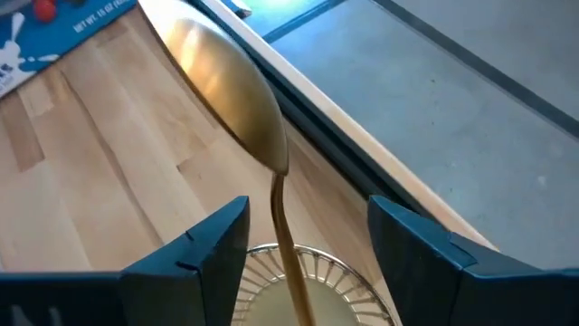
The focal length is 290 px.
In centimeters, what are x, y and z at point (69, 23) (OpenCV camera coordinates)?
(-22.3, -14.2, 30.0)

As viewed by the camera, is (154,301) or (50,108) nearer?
(154,301)

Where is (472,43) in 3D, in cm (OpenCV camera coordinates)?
(81.4, -53.4, 131.5)

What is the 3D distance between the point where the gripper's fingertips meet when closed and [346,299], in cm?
10.9

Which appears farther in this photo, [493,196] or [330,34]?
[330,34]

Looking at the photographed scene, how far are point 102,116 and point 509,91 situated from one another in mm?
1425

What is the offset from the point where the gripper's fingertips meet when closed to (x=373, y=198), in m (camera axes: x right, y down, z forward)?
(0.021, -0.005, 0.002)

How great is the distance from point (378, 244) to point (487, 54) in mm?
1517

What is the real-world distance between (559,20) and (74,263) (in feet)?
6.263

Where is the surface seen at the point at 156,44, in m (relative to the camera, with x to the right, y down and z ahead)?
(-0.139, -0.124, 0.311)

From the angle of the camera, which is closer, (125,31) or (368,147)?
(368,147)

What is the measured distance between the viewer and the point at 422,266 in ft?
0.254

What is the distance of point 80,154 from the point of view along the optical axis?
25.7cm

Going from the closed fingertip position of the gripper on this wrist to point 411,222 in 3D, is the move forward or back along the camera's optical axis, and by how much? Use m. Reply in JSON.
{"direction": "back", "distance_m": 0.024}

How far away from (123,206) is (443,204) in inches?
9.28

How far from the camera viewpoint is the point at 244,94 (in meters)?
0.066

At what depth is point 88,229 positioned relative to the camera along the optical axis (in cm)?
22.6

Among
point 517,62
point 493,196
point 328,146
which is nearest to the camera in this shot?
point 328,146

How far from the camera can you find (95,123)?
0.271 metres

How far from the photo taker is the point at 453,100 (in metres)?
1.181

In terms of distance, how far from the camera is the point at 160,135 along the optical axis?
259mm

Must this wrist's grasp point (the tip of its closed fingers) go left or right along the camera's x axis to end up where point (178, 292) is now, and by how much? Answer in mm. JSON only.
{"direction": "left", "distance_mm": 29}

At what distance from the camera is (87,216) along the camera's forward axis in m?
0.231

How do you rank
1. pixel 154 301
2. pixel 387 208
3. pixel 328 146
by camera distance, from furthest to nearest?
1. pixel 328 146
2. pixel 387 208
3. pixel 154 301

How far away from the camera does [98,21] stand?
1.051 feet

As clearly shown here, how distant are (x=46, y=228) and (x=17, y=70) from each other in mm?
171

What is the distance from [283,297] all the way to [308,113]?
0.134 m
